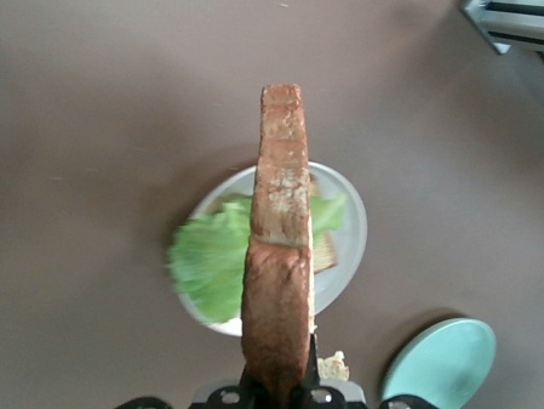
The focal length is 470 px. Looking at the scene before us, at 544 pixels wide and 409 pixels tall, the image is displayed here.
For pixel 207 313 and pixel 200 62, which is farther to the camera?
pixel 207 313

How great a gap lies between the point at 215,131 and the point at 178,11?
0.105 metres

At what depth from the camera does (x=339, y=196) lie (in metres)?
0.496

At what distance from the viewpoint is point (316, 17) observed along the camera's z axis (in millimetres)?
411

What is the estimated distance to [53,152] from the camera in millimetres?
385

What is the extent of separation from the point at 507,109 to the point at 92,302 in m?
0.503

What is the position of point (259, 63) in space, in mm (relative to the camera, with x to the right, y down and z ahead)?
(-10, -124, 412)

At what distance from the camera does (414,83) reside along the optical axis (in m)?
0.478

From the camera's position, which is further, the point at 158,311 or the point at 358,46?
the point at 158,311

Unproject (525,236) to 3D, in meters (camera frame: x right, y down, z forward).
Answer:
(0.372, 0.047, 0.660)

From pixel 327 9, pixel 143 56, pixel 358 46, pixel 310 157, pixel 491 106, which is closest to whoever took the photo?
pixel 143 56

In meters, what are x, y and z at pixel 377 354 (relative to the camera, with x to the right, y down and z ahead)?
(0.146, 0.207, 0.645)

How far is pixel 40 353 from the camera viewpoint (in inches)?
18.06

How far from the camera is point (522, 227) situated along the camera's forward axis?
0.649 metres

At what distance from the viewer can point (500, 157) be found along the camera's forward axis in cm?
57.3

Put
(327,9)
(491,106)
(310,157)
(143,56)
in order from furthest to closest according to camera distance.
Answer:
(491,106) → (310,157) → (327,9) → (143,56)

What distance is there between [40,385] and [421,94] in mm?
477

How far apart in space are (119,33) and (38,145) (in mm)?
107

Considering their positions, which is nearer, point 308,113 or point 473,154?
point 308,113

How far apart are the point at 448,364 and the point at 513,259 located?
0.621ft

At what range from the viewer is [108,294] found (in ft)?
1.503

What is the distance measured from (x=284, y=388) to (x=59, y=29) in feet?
1.070

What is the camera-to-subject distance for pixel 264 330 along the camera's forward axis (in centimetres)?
12.1
